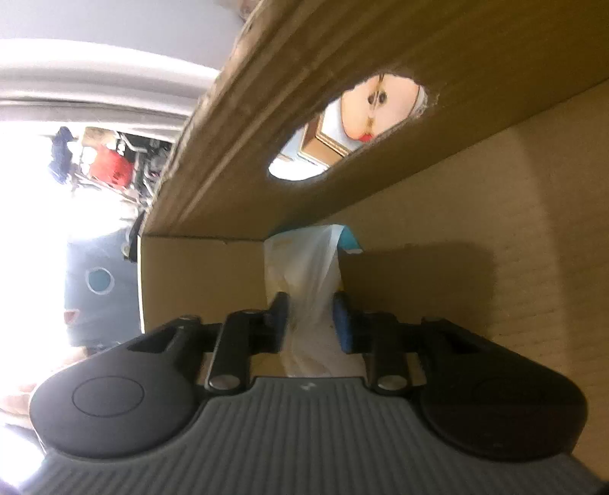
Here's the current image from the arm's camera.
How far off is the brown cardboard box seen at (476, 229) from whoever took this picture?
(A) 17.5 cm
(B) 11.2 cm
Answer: (B)
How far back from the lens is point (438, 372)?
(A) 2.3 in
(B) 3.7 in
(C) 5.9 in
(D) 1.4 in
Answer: (A)
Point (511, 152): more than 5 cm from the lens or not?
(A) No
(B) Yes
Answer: (B)
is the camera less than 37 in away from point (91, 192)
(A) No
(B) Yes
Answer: (A)
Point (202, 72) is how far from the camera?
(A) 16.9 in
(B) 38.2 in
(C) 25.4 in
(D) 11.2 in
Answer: (B)
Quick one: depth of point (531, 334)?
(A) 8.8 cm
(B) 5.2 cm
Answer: (A)
